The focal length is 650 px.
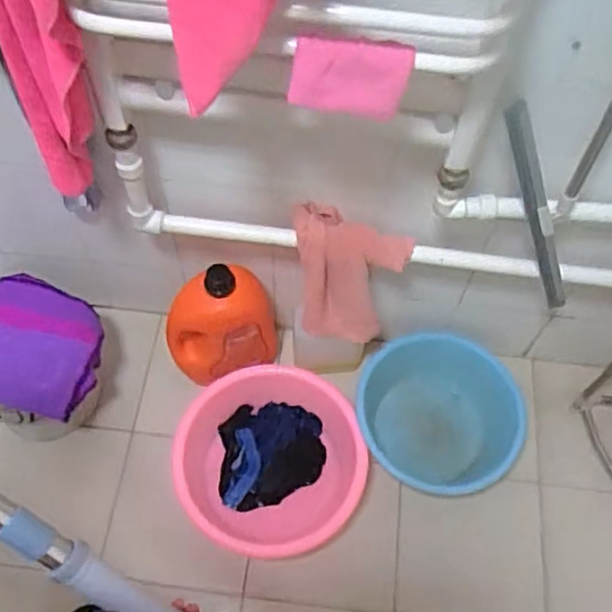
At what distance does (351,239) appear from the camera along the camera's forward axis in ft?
3.89

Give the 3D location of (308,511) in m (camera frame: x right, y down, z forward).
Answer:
(0.005, 0.431, 1.375)

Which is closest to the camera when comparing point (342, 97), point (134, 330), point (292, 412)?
point (342, 97)

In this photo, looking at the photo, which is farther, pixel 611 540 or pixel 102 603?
pixel 611 540

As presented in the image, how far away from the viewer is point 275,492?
140.4 centimetres

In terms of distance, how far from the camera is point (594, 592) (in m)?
1.35

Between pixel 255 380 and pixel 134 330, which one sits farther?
pixel 134 330

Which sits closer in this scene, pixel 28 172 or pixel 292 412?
pixel 28 172

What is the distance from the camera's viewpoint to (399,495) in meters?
1.46

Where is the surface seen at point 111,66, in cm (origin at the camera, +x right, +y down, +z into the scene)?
(-26.5, -32.6, 89.1)

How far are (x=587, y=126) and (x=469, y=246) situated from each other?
357 millimetres

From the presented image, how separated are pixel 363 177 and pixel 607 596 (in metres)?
1.00

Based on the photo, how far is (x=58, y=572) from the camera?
521 mm

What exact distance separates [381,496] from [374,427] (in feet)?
0.59

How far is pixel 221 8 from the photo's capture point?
61.2 cm

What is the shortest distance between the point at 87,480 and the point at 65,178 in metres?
0.70

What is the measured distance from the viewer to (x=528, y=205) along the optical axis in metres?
1.01

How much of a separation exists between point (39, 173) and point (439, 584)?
1.14m

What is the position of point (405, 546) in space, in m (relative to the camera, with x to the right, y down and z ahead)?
(0.212, 0.513, 1.398)

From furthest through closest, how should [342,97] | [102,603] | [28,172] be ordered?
1. [28,172]
2. [342,97]
3. [102,603]

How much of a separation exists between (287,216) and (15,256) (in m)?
0.70

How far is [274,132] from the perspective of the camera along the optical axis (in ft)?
3.14

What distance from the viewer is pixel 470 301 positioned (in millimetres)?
1385
